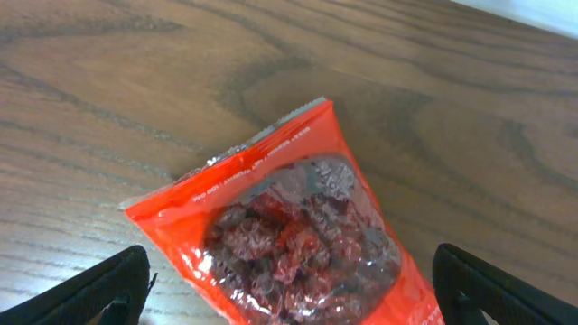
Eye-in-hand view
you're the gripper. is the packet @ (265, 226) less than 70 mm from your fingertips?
Yes

